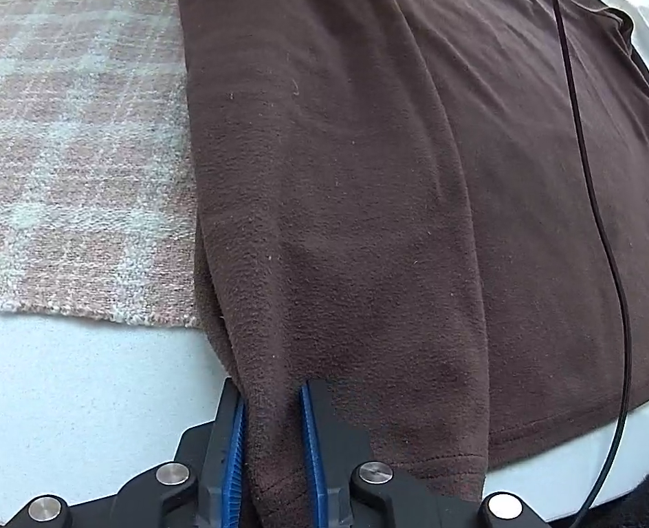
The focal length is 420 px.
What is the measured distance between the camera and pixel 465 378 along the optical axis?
0.464 feet

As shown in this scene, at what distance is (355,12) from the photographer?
203 millimetres

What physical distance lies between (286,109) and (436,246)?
80 mm

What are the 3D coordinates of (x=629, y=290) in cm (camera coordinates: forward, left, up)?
(21.3, -19.1, -1.4)

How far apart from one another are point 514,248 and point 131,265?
169mm

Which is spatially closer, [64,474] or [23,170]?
[64,474]

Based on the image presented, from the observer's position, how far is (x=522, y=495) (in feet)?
0.490

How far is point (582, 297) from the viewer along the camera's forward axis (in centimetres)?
19.5

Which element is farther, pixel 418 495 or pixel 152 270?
pixel 152 270

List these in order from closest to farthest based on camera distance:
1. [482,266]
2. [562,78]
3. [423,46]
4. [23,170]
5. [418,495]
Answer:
[418,495], [23,170], [482,266], [423,46], [562,78]

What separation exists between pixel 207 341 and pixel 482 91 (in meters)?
0.209

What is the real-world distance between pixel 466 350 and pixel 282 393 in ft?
0.231

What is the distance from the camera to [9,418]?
104 mm

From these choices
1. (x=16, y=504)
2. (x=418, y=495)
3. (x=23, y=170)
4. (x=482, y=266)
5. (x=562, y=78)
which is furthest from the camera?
(x=562, y=78)

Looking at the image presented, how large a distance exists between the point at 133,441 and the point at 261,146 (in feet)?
0.362

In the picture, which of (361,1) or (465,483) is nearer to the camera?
(465,483)

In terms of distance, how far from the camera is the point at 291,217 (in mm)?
144

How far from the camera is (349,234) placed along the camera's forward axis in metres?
0.152

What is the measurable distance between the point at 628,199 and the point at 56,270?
353 mm

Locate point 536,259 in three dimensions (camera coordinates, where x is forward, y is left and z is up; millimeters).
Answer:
(194, -107, 3)

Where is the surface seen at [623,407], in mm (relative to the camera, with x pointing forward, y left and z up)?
(180, -168, -75)

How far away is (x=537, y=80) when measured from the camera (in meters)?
0.266

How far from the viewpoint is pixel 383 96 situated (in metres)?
0.186
